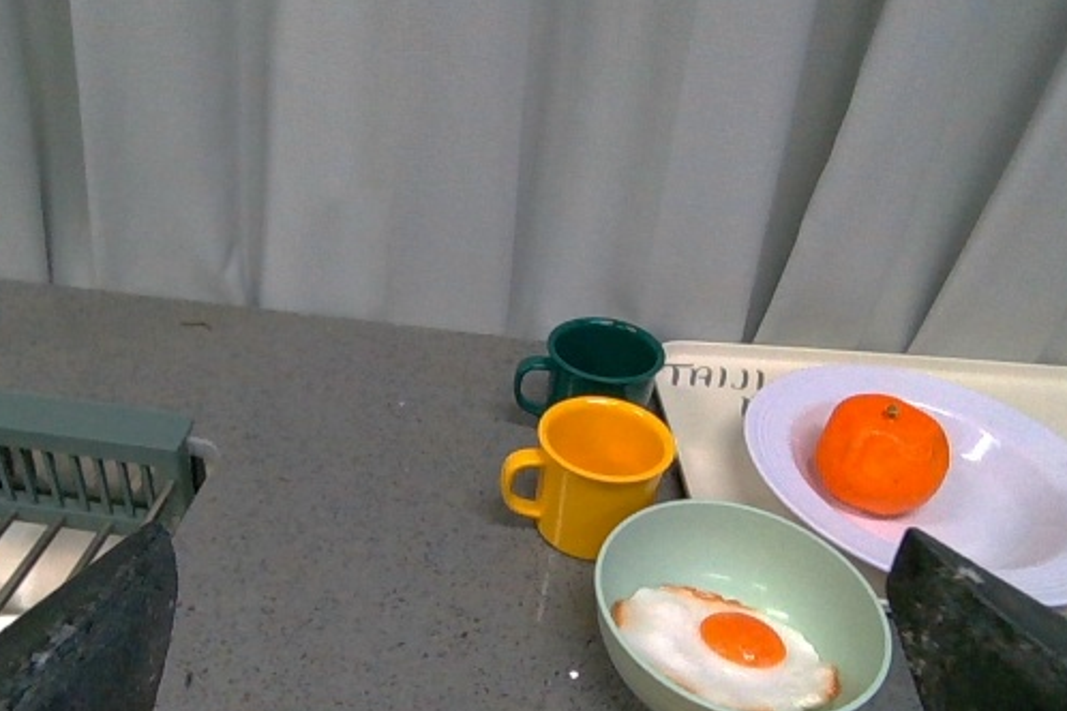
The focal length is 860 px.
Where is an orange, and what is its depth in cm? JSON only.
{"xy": [883, 455], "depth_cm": 50.8}
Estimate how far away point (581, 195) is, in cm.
63.3
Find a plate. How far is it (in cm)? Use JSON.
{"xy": [1027, 504], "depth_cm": 54.8}
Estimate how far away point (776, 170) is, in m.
0.599
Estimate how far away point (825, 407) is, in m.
0.611
